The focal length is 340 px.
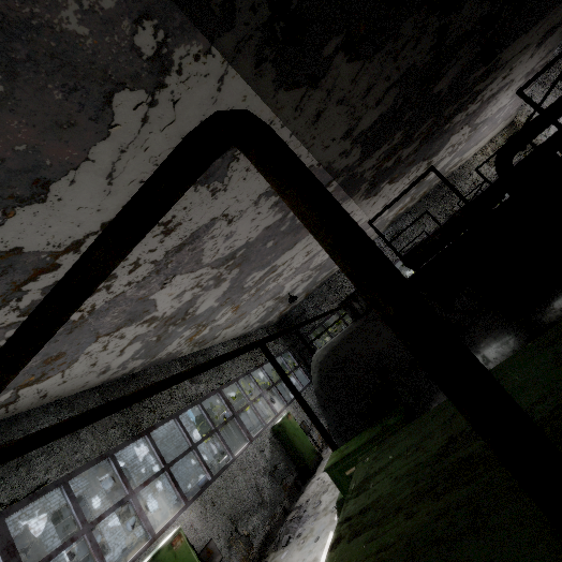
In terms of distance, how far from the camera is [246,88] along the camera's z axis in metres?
4.38

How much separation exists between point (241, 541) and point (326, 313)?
720 cm

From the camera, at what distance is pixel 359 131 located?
24.4 feet

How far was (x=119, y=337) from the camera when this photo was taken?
28.2ft

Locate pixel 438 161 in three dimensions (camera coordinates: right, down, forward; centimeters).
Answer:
(691, -530, 1451)

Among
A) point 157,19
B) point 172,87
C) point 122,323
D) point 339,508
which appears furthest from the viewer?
point 122,323

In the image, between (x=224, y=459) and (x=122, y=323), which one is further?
(x=224, y=459)

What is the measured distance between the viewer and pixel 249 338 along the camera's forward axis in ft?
62.7

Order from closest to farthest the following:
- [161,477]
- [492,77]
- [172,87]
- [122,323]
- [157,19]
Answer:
[157,19] → [172,87] → [122,323] → [492,77] → [161,477]

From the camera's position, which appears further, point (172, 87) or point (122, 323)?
point (122, 323)

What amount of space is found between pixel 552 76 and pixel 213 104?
51.7 feet

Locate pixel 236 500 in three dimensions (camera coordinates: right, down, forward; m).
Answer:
(-1.41, 7.01, 11.61)

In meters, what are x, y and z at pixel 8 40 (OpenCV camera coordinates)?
(-2.07, -1.84, 2.57)

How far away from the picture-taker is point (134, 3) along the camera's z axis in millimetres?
2840

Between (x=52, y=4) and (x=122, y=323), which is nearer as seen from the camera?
(x=52, y=4)

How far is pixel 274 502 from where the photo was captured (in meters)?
12.7

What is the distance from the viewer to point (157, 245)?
20.4 feet

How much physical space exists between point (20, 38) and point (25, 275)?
10.5ft

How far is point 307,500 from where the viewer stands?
12.5 meters

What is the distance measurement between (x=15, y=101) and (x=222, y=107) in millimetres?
2240

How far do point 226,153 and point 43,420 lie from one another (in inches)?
323

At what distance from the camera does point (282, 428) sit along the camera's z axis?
1517 cm

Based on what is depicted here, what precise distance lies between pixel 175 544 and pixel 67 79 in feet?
32.9
